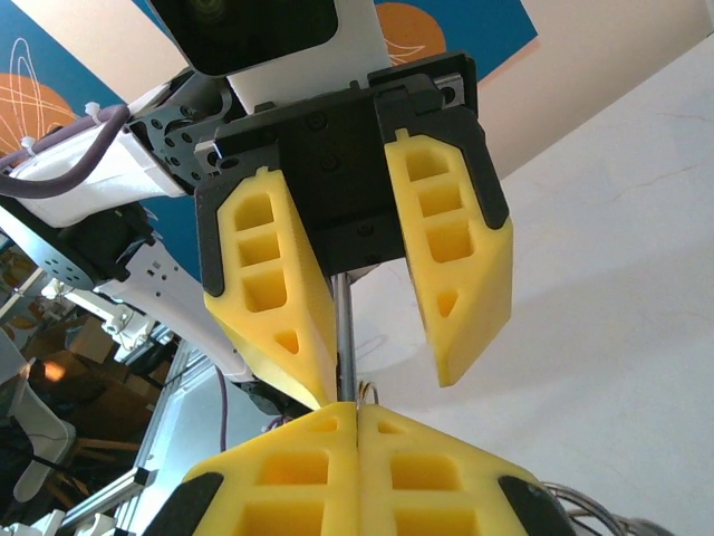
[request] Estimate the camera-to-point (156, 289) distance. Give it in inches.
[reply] 17.8
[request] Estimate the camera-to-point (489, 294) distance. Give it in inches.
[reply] 4.1
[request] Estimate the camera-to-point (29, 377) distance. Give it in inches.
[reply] 101.2
